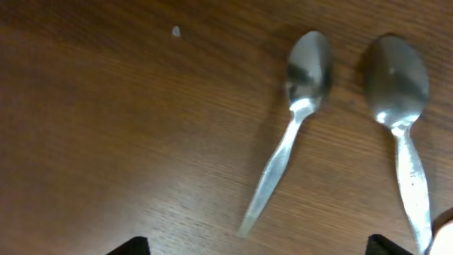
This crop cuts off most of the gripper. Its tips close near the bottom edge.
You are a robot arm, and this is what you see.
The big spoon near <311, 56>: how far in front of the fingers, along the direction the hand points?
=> Looks like 8 centimetres.
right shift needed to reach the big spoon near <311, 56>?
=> yes
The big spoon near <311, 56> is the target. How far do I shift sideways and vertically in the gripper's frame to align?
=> It's 3 centimetres to the right and 5 centimetres up in the gripper's frame.
